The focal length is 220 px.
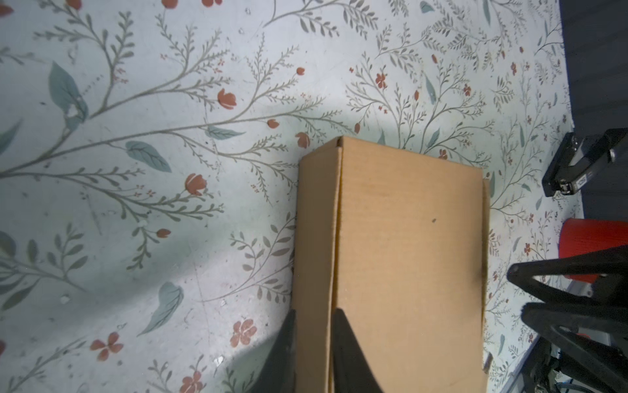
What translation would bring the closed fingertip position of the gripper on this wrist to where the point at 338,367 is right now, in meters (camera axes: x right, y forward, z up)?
(0.008, -0.027, 0.001)

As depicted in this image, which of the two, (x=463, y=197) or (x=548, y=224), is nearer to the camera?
(x=463, y=197)

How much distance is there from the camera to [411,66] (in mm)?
216

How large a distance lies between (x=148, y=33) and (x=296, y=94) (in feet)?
0.291

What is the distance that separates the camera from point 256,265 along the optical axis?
147mm

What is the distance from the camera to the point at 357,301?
0.118 m

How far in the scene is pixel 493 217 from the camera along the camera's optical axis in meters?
0.289

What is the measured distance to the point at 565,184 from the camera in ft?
1.113

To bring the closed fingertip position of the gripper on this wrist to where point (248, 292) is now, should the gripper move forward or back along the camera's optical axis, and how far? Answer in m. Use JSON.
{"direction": "forward", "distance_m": 0.049}

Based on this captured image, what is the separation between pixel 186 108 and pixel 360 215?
0.116 meters

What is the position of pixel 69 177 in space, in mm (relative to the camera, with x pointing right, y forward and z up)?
(-118, 106, 9)

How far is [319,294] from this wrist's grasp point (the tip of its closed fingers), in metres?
0.025

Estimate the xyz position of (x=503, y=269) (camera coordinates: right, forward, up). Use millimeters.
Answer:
(259, 300, -94)

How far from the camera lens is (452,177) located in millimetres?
159

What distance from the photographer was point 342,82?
178 millimetres

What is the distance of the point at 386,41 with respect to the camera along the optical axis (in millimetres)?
200

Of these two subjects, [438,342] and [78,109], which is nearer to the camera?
[78,109]

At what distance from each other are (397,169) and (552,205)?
0.435 m

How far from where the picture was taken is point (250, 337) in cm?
14.5

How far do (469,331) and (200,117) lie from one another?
0.233m

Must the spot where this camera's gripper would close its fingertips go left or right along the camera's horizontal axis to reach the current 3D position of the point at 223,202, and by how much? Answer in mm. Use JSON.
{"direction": "left", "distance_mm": 56}

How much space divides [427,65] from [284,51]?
0.519ft

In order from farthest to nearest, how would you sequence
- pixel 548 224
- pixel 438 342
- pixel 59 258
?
pixel 548 224 → pixel 438 342 → pixel 59 258

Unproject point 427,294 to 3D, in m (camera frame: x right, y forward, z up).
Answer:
(0.075, 0.144, -0.060)

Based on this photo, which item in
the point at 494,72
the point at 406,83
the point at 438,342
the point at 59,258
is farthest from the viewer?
the point at 494,72

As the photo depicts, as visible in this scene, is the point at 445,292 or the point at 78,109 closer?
the point at 78,109

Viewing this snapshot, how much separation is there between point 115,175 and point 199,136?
0.148 feet
